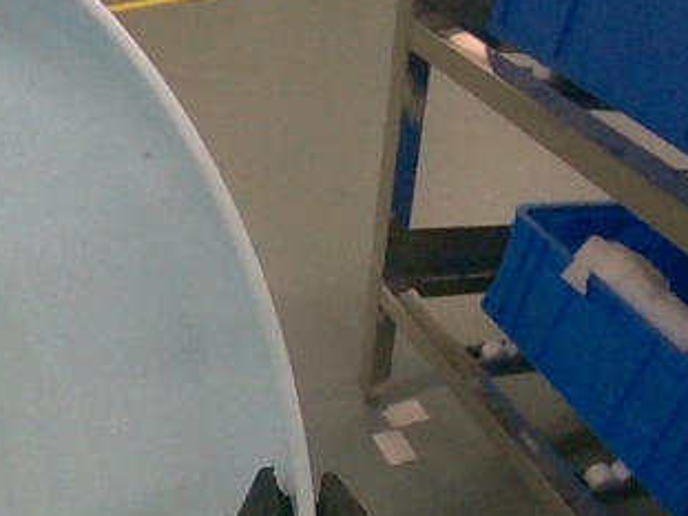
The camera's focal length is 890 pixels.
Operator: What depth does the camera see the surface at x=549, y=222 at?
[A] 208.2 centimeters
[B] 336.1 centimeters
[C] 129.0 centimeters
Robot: C
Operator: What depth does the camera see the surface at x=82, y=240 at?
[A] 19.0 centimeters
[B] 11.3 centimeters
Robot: B
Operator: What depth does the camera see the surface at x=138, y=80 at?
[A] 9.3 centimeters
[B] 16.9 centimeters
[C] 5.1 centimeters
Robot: A
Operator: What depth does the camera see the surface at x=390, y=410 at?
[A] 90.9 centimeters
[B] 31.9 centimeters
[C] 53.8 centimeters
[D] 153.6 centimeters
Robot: D
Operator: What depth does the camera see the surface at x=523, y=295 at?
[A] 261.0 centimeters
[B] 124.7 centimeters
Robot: B
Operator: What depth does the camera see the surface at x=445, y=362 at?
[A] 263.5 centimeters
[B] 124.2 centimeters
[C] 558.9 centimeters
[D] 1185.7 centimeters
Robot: B
